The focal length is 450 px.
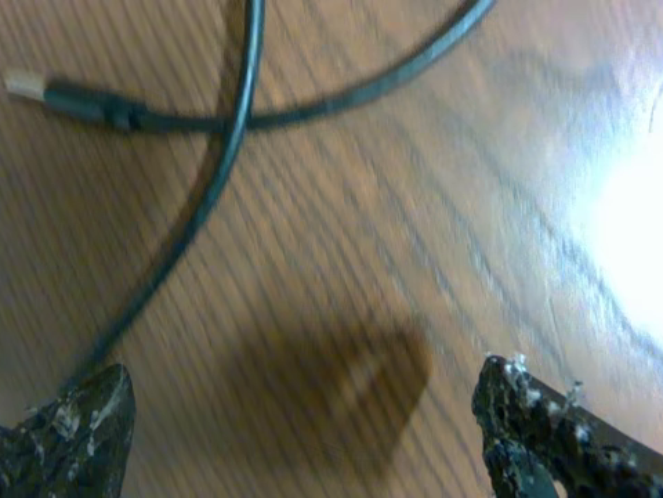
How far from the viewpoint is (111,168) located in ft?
0.42

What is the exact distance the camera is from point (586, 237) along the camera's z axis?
0.11 m

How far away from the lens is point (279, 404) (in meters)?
0.13

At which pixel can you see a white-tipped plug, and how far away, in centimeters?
(28,85), 12.6 centimeters

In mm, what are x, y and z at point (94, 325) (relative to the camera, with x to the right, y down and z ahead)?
(-73, 24, 132)

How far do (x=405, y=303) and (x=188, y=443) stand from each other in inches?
3.05

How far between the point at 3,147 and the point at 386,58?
11.8cm

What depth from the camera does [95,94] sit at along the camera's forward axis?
4.81 inches

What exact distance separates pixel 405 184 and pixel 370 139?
15mm

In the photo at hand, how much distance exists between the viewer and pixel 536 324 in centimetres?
11.7

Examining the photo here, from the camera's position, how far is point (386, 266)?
12.0 cm

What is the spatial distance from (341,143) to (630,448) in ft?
0.28

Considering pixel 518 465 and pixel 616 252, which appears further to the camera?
pixel 616 252

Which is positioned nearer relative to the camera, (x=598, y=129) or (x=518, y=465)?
(x=518, y=465)

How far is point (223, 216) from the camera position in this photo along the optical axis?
0.408 ft

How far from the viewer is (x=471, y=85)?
0.372 feet

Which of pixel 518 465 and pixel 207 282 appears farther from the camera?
pixel 207 282

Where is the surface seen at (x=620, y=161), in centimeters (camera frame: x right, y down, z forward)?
(6.8, -2.1, 11.1)
